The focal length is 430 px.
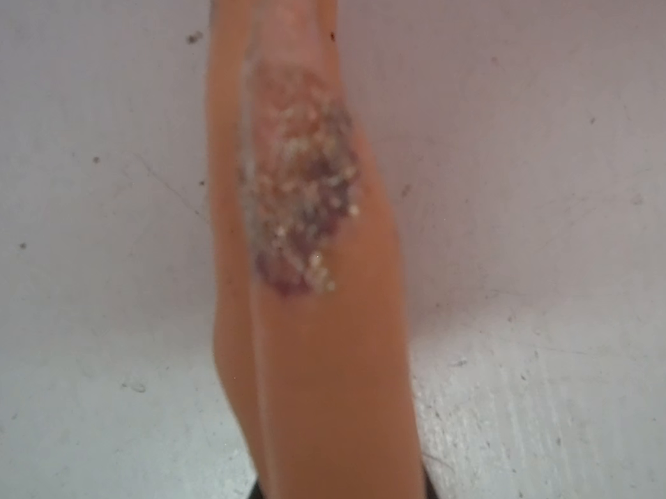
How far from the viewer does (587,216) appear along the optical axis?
12.7 cm

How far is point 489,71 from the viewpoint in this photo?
12.3cm

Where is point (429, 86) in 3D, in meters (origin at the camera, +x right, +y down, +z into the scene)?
(0.029, -0.046, 0.124)

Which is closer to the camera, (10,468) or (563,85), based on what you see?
(563,85)

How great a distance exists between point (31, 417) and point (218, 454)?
6.0 centimetres

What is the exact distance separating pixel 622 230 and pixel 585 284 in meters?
0.02

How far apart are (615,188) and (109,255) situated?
157mm

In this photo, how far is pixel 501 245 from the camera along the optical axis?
0.13m

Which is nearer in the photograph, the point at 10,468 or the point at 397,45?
the point at 397,45

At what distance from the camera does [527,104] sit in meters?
0.12

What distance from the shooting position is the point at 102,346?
14.2cm

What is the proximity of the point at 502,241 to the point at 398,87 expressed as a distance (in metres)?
0.05

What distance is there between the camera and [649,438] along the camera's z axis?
0.14 meters

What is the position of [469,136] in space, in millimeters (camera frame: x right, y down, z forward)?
(41, -32, 126)

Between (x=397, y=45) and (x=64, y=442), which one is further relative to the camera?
(x=64, y=442)

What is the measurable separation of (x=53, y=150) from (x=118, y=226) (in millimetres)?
29

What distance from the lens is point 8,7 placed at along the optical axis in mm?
129

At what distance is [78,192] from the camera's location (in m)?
0.14

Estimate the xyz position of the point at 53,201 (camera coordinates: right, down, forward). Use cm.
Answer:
(-8.5, -1.4, 13.6)

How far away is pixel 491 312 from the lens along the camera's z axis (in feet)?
0.44
